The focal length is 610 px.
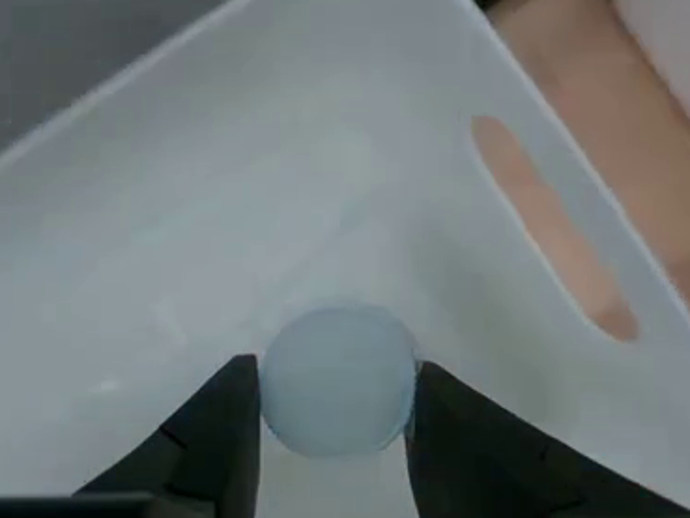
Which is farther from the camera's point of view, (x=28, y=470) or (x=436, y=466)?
(x=28, y=470)

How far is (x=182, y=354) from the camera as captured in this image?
18.3 cm

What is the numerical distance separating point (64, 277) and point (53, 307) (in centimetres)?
1.1

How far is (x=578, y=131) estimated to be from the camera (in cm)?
20.0

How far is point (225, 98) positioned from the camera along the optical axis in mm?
157

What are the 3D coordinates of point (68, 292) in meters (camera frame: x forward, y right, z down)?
(0.180, -0.086, 0.010)

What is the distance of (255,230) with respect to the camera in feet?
0.616

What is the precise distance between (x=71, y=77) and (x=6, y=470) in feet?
0.420

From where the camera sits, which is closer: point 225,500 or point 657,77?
point 225,500

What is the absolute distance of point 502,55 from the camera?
0.373ft

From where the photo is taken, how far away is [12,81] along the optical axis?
0.191 m

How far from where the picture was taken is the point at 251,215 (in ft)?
0.617

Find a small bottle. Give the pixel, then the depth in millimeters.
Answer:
(333, 376), 97 millimeters

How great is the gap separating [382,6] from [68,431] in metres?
0.151

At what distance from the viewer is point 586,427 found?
0.189 m

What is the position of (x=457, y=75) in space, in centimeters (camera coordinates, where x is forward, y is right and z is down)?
(13.4, 2.4, -3.9)

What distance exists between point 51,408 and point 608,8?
0.714ft
